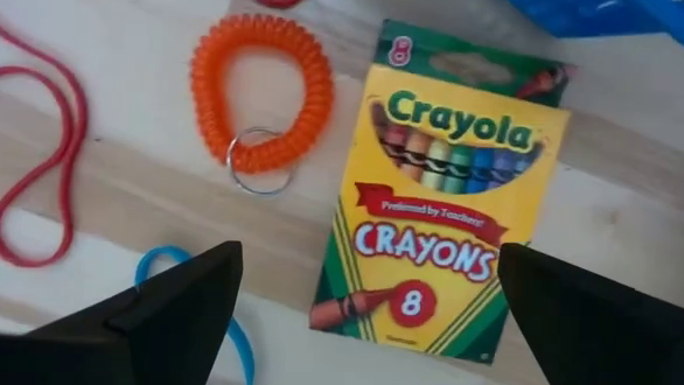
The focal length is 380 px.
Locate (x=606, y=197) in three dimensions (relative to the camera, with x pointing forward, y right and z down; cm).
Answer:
(14.6, 10.1, 0.2)

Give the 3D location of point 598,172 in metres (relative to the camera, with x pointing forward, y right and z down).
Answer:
(0.144, 0.097, -0.008)

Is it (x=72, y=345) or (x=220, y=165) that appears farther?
(x=220, y=165)

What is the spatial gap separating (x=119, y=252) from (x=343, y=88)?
0.345 ft

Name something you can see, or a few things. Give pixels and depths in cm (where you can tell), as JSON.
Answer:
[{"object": "orange coil band", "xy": [264, 91]}, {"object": "crayon box", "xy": [447, 196], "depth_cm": 13.4}]

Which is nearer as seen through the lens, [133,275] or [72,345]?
[72,345]

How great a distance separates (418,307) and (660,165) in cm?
10.7

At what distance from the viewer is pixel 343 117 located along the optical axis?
13.9 cm

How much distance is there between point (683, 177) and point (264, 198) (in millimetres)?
160

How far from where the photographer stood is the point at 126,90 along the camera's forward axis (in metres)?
0.135

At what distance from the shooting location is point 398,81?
128mm

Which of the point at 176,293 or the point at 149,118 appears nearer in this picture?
the point at 176,293

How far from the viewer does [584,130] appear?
0.466ft

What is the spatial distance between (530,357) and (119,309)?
0.153 meters

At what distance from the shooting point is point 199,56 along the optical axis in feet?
0.423

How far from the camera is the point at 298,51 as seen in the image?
0.129m

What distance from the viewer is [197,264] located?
8.6cm

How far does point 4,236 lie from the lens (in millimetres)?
141
